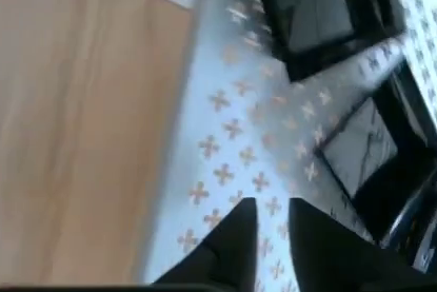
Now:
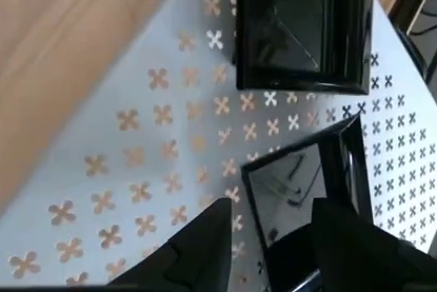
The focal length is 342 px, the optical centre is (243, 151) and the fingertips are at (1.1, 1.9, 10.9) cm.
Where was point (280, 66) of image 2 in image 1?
[318, 43]
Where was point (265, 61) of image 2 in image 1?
[304, 45]
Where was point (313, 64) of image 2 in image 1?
[346, 25]
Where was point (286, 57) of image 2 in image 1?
[321, 31]
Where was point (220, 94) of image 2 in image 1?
[273, 89]
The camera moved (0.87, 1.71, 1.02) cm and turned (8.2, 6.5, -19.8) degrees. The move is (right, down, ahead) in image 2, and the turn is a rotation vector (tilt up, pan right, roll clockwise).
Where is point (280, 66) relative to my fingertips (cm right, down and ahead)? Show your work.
In image 1: (318, 43)
Lens distortion: small
Without the rotation = (318, 43) rotated by (-8.2, -6.5, 19.8) degrees = (299, 119)
Parallax in y = 119 - 66 = 53 px
Pixels from centre = 119 - 151 = -32 px
Depth = (focal length * move down - pixels from centre * move ahead) / parallax = (342 * 1.71 - (-32) * 1.02) / 53 = (584.82 - (-32.64)) / 53 = 617.46 / 53 = 11.7 cm
Right of the camera = (x - centre x) * depth / focal length = (280 - 243) * 11.7 / 342 = 1.3 cm
Down from the camera = (y - centre y) * depth / focal length = (66 - 151) * 11.7 / 342 = -2.9 cm
Offset = (right, down, depth) - fingertips = (1.3, -2.9, 11.7) - (1.1, 1.9, 10.9) = (0.2, -4.8, 0.8) cm
Between the fingers? no
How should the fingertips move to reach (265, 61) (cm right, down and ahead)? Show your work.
In image 1: (304, 45)
Lens distortion: small
Without the rotation = (304, 45) rotated by (-8.2, -6.5, 19.8) degrees = (287, 116)
Parallax in y = 116 - 61 = 55 px
Pixels from centre = 116 - 151 = -35 px
Depth = (focal length * move down - pixels from centre * move ahead) / parallax = (342 * 1.71 - (-35) * 1.02) / 55 = (584.82 - (-35.7)) / 55 = 620.52 / 55 = 11.3 cm
Right of the camera = (x - centre x) * depth / focal length = (265 - 243) * 11.3 / 342 = 0.7 cm
Down from the camera = (y - centre y) * depth / focal length = (61 - 151) * 11.3 / 342 = -3.0 cm
Offset = (right, down, depth) - fingertips = (0.7, -3.0, 11.3) - (1.1, 1.9, 10.9) = (-0.4, -4.9, 0.4) cm
Between the fingers? no
